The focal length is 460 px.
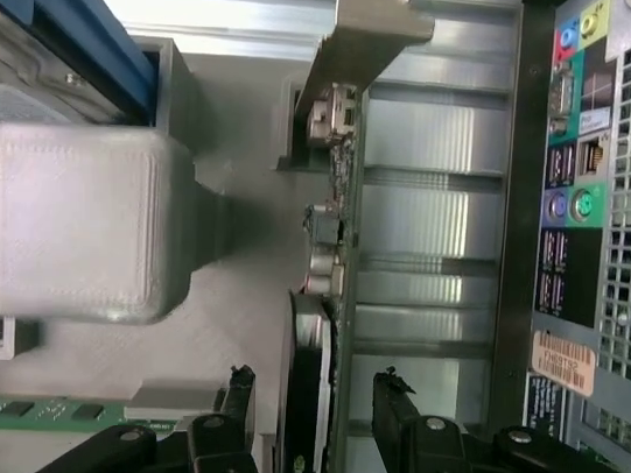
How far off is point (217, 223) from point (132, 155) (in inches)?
5.41

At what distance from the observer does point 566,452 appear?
93mm

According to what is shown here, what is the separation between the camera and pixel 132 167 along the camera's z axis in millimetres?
64

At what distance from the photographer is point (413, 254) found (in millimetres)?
219

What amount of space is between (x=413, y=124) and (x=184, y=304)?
0.13 m

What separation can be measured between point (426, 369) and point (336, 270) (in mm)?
115

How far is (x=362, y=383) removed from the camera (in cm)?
21.8

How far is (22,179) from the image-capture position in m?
0.06

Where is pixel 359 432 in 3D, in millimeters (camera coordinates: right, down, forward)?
(21, 94, 218)

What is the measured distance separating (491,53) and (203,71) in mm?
134

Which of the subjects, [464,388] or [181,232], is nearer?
[181,232]

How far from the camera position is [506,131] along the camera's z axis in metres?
0.21

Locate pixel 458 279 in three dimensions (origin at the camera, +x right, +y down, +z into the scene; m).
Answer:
(0.068, 0.020, 0.221)

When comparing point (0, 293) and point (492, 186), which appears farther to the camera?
point (492, 186)

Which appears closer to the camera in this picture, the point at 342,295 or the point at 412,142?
the point at 342,295

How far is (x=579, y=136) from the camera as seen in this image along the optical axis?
0.18 metres

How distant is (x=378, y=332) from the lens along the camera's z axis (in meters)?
0.22

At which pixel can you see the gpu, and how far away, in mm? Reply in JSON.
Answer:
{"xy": [339, 251], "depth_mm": 137}
